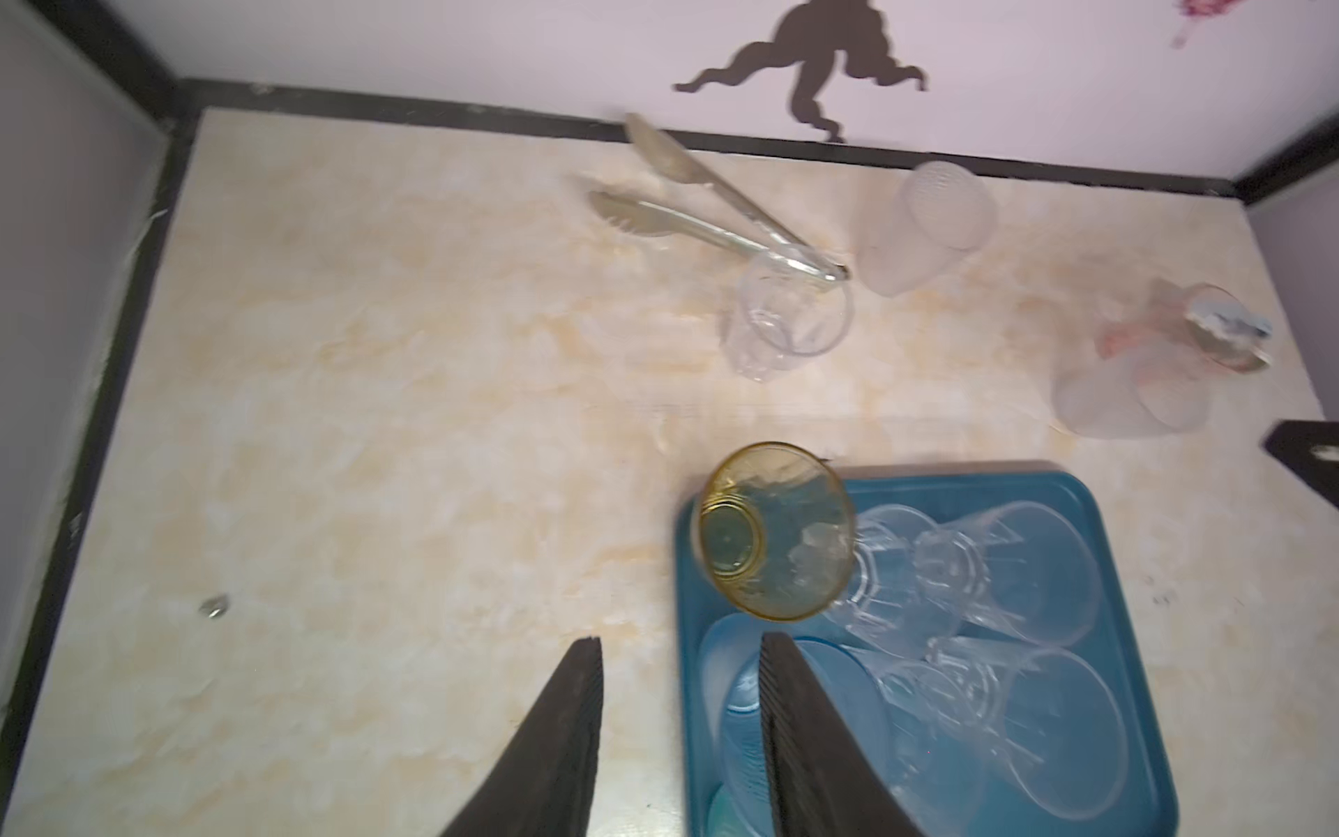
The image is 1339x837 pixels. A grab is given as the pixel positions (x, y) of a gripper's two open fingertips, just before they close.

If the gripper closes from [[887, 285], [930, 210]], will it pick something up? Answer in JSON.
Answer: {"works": false, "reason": "finger_hits_object"}

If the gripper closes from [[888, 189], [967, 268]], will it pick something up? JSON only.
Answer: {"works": true}

